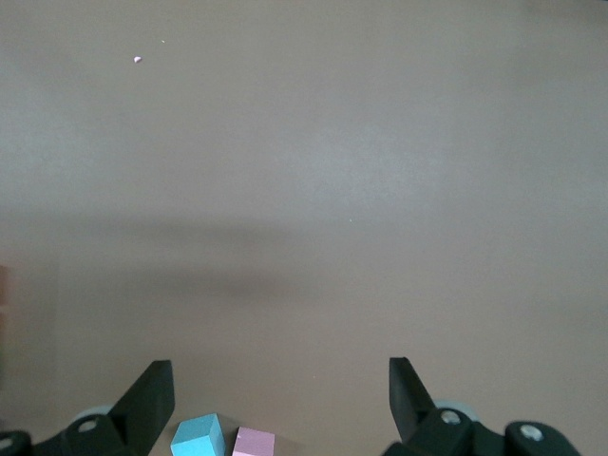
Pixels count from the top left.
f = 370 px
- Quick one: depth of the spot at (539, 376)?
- 23.4in
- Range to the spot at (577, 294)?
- 22.9in
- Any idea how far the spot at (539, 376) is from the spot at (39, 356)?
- 31.5in
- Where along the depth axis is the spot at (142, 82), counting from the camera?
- 21.1in
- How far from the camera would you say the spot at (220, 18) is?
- 20.9in
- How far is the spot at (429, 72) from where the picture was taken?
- 21.5in
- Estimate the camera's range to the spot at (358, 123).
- 21.7in
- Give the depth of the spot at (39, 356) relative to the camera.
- 22.5in
